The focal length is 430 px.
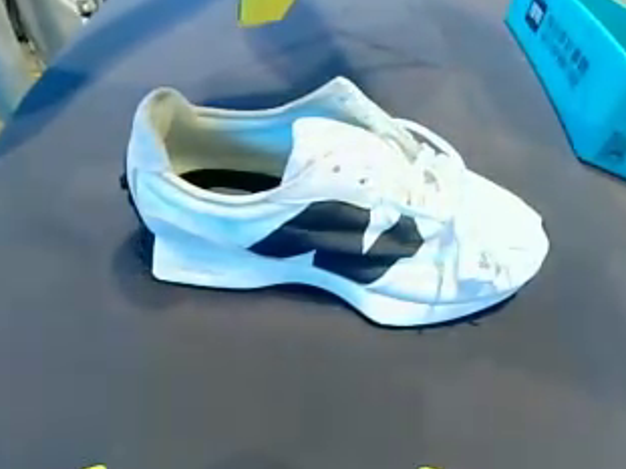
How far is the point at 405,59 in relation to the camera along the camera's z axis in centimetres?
48.0

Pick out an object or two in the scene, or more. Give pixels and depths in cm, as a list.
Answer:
- shoe (327, 212): 22.5 cm

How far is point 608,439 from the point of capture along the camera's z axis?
0.246 meters

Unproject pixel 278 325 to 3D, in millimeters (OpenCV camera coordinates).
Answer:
(-22, 59, 271)

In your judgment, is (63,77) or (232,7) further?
(232,7)

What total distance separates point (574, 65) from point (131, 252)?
536 millimetres

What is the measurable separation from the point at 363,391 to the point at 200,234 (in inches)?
5.46

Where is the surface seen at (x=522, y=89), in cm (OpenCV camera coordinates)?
(27.6, -20.2, 49.0)

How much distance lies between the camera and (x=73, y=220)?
0.995 ft

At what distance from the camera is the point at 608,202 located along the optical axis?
396 millimetres

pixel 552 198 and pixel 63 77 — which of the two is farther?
pixel 63 77

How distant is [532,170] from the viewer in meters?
0.397

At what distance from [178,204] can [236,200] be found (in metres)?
0.032

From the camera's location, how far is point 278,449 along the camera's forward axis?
0.225m

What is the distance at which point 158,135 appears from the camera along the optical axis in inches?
8.41

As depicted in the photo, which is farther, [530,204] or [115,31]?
[115,31]

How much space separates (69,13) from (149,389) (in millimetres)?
1425

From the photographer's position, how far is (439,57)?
498 millimetres
